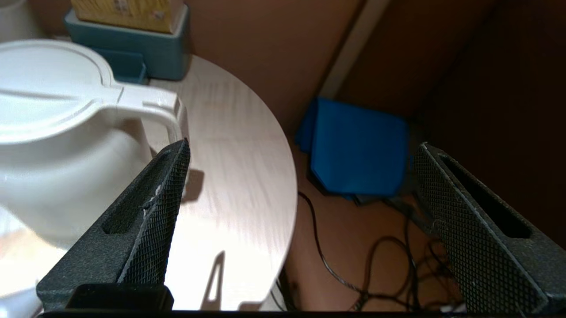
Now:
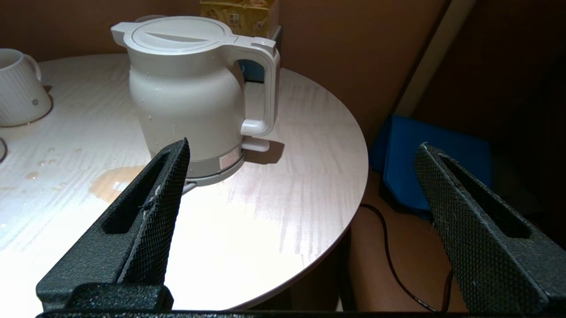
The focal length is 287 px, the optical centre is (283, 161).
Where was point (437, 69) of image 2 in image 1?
[361, 53]
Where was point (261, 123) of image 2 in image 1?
hidden
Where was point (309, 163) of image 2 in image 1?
[234, 195]
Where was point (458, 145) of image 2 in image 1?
[379, 126]
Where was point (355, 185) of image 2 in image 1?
[284, 219]
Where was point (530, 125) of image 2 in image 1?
[438, 105]
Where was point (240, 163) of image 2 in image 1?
hidden
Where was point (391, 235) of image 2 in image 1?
[320, 221]
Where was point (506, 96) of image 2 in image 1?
[421, 79]
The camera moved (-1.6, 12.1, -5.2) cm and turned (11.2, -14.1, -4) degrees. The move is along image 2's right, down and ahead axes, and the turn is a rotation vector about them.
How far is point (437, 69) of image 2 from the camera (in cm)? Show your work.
Same point in image 1: (361, 53)
Lens distortion: small
With the camera's turn undone = (361, 53) rotated by (-11.2, 14.1, 4) degrees = (444, 114)
Shift in y = 114 − 69 = 45 px
Pixels from centre = 114 − 161 = -47 px
Depth = (focal length × move down − pixels from centre × move ahead) / shift = (287 × 12.1 − (-47) × (-5.2)) / 45 = (3472.7 − 244.4) / 45 = 3228.3 / 45 = 71.7 cm
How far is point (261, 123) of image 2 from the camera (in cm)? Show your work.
Same point in image 1: hidden, so can't triangulate
Depth ≈ 37.8 cm
